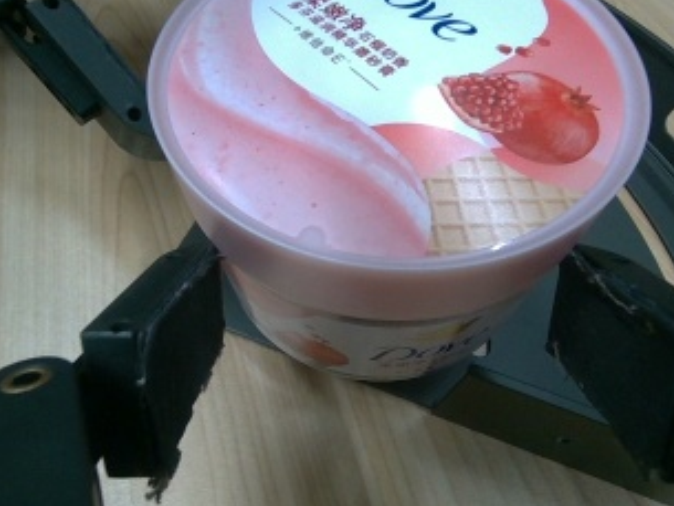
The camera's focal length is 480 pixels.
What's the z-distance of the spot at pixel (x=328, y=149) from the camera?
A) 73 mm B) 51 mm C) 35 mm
A) 73 mm
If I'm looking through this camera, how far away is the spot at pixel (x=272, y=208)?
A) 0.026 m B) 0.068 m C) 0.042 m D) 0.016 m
B) 0.068 m
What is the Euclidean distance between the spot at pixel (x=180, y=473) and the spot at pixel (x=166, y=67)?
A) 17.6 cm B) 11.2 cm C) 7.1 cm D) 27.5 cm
B) 11.2 cm
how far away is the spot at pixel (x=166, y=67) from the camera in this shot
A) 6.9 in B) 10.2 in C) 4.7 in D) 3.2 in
D) 3.2 in
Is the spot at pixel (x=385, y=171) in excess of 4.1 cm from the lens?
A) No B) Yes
B) Yes
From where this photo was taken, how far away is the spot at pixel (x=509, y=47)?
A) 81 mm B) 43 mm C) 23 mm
A) 81 mm
